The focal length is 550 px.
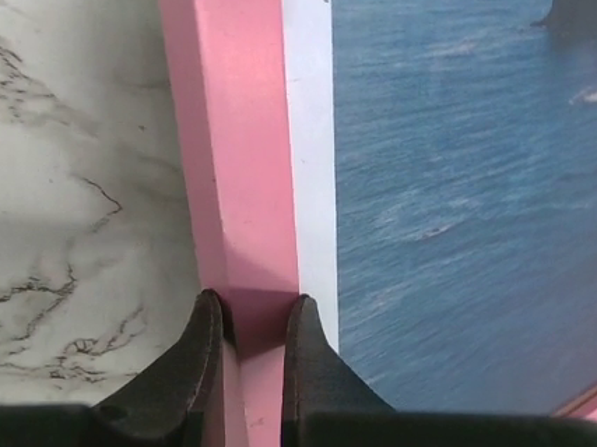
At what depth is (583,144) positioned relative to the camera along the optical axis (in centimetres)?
22.6

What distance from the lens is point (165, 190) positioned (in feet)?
0.550

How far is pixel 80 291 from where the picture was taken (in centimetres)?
16.5

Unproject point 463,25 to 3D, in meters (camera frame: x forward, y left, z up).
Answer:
(0.171, -0.051, 0.061)

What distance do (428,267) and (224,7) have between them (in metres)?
0.120

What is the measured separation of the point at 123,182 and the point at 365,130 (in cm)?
7.3

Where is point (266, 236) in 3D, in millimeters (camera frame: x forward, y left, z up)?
(131, 8, -3)

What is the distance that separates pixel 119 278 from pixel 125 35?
7.2 cm

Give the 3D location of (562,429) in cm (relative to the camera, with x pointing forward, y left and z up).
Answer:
(3.4, -1.6, -1.3)

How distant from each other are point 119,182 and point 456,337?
141 millimetres

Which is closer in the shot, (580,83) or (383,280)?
(383,280)

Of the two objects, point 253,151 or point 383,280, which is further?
point 383,280

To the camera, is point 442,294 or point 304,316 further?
point 442,294

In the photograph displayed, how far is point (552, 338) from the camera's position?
0.260 meters

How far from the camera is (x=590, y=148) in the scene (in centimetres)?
22.9

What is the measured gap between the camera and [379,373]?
0.197 m

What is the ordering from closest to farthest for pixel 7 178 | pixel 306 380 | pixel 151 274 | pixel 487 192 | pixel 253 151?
pixel 306 380 < pixel 253 151 < pixel 7 178 < pixel 151 274 < pixel 487 192

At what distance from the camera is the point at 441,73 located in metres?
0.172

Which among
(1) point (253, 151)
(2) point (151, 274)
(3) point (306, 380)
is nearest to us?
(3) point (306, 380)

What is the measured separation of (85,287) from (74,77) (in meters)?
0.062

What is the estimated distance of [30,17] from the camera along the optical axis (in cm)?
13.5

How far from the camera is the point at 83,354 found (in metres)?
0.173

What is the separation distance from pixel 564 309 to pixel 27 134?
236mm
